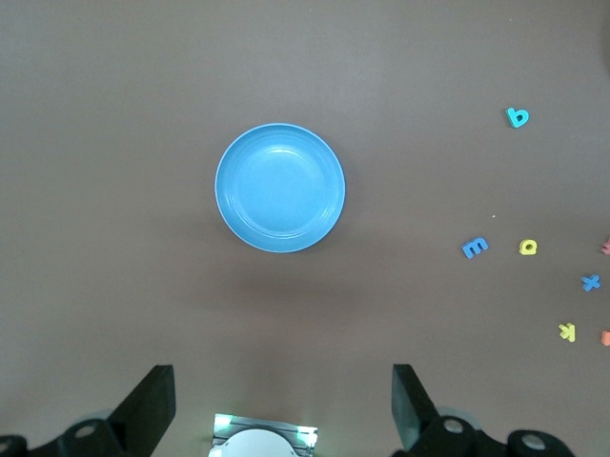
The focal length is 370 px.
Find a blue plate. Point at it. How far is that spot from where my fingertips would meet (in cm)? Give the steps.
Where the fingertips would meet: pixel (284, 372), depth ≈ 16.4 cm
Blue plate: pixel (280, 181), depth ≈ 57.6 cm
Forward = object depth - fingertip depth = 57.6 - 16.4 = 41.2 cm
Right of the fingertips ≈ -3.2 cm
Down from the fingertips ≈ -14.2 cm
Straight-line distance = √(forward² + right² + down²) = √(41.2² + (-3.2)² + (-14.2)²) = 43.7 cm
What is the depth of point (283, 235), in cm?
59.0
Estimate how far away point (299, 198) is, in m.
0.581
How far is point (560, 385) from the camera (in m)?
0.665
